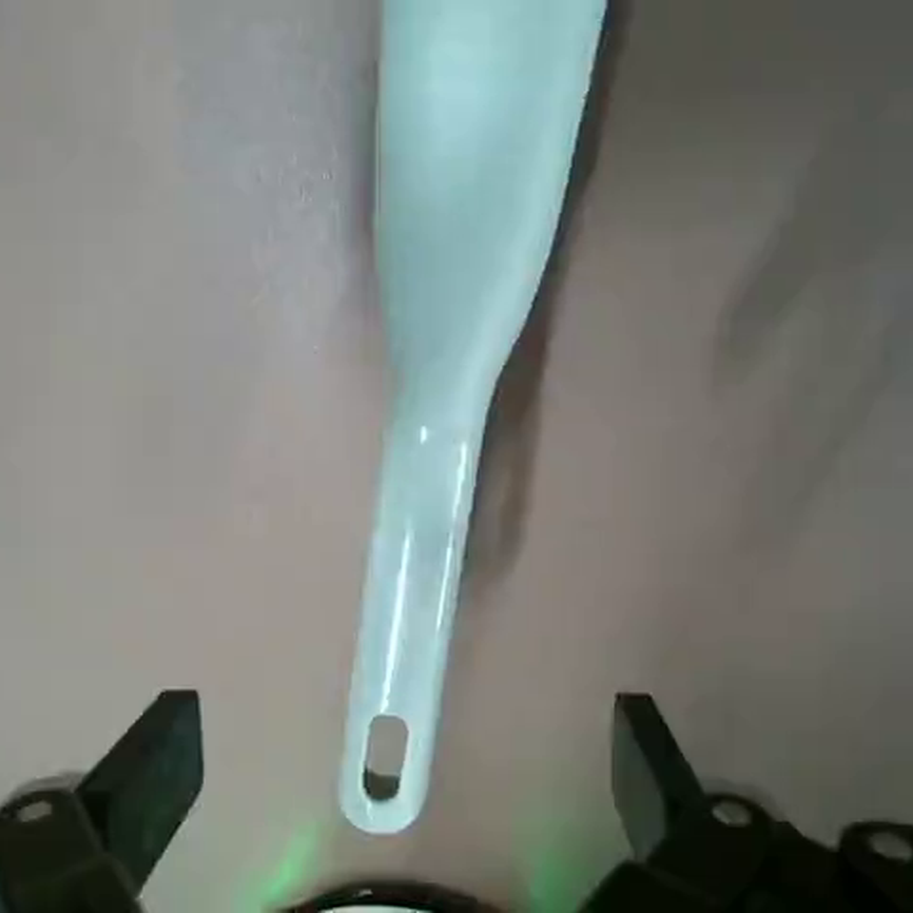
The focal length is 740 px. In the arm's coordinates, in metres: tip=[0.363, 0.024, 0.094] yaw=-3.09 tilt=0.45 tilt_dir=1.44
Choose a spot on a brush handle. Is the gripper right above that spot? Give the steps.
Brush handle: at (428, 480)
Spot straight below the gripper: (433, 582)
Gap right in the picture ≈ -0.002 m
Gap up in the picture ≈ 0.023 m
Picture right, in the arm's axes = (cos(yaw), sin(yaw)) = (cos(-3.09), sin(-3.09)) = (-0.999, -0.052)
Picture up, in the arm's axes = (-sin(yaw), cos(yaw)) = (0.052, -0.999)
Move = gap right × picture right + gap up × picture up = -0.002 × (-0.999, -0.052) + 0.023 × (0.052, -0.999) = (0.003, -0.023) m
New position = tip + move = (0.363, 0.024) + (0.003, -0.023) = (0.366, 0.001) m
Length of the move = √(0.003² + (-0.023)²) = 0.023 m
Lined up (within 0.02 m)? 0.023 ≥ 0.02, so no
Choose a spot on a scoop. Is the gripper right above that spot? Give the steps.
Scoop: at (482, 77)
Spot straight below the gripper: (433, 582)
Gap right in the picture ≈ 0.010 m
Gap up in the picture ≈ 0.114 m
Picture right, in the arm's axes = (cos(yaw), sin(yaw)) = (cos(-3.09), sin(-3.09)) = (-0.999, -0.052)
Picture up, in the arm's axes = (-sin(yaw), cos(yaw)) = (0.052, -0.999)
Move = gap right × picture right + gap up × picture up = 0.010 × (-0.999, -0.052) + 0.114 × (0.052, -0.999) = (-0.004, -0.114) m
New position = tip + move = (0.363, 0.024) + (-0.004, -0.114) = (0.359, -0.090) m
Length of the move = √((-0.004)² + (-0.114)²) = 0.114 m
Lined up (within 0.02 m)? 0.114 ≥ 0.02, so no
